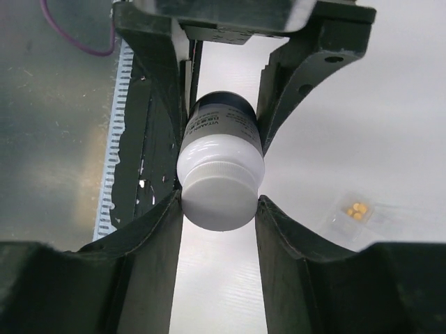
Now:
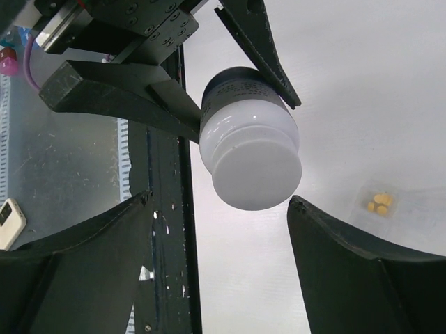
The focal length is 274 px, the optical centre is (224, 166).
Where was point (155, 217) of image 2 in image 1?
[142, 186]
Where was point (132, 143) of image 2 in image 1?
[130, 106]
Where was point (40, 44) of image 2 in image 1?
moved
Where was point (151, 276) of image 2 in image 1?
hidden
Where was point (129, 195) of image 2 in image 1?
[117, 158]
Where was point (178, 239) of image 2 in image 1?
hidden
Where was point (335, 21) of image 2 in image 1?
hidden
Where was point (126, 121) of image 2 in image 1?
[128, 82]
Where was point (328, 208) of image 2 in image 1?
[314, 207]
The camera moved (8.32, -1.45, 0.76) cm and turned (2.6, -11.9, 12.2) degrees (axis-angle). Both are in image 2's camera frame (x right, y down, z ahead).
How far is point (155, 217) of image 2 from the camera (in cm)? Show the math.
Same point in image 1: (142, 186)
Lens distortion: small
Without the rotation = (142, 186) rotated by (-2.6, 11.9, -12.2) degrees = (208, 208)
Disparity in x = 208 - 155 = 53 px
Pixels from centre = 208 - 224 = -16 px
Depth = (focal length * move right - pixels from centre * move ahead) / disparity = (274 * 8.32 - (-16) * 0.76) / 53 = (2279.68 - (-12.16)) / 53 = 2291.84 / 53 = 43.2 cm
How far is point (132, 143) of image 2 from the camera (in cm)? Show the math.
Same point in image 1: (130, 106)
Lens distortion: small
Without the rotation = (130, 106) rotated by (-2.6, 11.9, -12.2) degrees = (182, 136)
Disparity in x = 182 - 132 = 50 px
Pixels from centre = 182 - 224 = -42 px
Depth = (focal length * move right - pixels from centre * move ahead) / disparity = (274 * 8.32 - (-42) * 0.76) / 50 = (2279.68 - (-31.92)) / 50 = 2311.6 / 50 = 46.2 cm
